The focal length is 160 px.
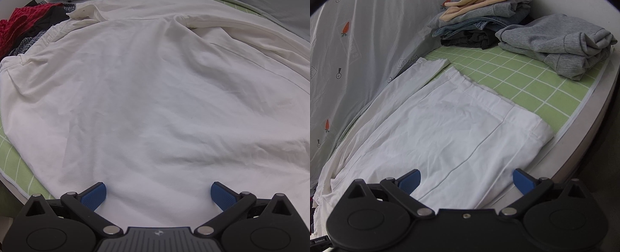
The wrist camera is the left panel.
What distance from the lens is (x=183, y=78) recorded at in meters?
0.190

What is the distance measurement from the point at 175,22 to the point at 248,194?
0.233 metres

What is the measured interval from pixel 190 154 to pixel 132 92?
9.4 centimetres

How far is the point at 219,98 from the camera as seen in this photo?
174 mm

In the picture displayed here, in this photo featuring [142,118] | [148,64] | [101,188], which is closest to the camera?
[101,188]

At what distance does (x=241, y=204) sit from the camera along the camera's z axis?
71 mm

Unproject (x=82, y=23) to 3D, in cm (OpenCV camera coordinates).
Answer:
(-15.4, -22.3, 26.9)

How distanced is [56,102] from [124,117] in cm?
10.7

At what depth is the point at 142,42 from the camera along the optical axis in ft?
0.703

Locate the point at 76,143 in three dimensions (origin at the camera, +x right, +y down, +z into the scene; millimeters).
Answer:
(-85, 17, 158)

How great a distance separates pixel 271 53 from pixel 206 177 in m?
0.271

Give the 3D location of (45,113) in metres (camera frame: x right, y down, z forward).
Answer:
(-0.150, -0.021, 0.183)

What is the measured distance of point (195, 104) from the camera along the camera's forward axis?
17.2 cm

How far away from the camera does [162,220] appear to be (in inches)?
4.75

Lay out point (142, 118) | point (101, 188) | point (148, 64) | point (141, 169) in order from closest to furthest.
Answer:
point (101, 188)
point (141, 169)
point (142, 118)
point (148, 64)

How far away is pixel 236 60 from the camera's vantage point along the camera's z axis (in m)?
0.207

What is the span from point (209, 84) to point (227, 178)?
0.111 m

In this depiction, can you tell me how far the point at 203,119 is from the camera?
16.2 cm

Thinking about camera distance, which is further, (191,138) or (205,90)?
(205,90)

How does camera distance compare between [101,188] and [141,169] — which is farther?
[141,169]

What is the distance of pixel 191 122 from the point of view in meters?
0.161

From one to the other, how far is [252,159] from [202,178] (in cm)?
5.6

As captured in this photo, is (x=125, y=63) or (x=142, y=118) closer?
(x=142, y=118)
